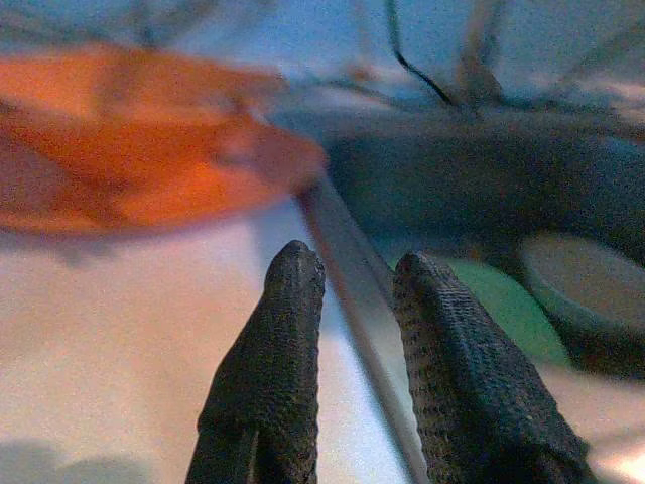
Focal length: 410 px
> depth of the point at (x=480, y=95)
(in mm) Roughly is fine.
542 mm
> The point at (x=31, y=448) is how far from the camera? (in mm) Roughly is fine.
132 mm
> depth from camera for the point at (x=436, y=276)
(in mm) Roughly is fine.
83 mm
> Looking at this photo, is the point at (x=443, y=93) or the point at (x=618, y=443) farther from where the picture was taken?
the point at (x=443, y=93)
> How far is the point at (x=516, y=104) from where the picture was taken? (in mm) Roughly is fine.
587 mm
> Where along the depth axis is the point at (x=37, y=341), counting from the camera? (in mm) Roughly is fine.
166 mm
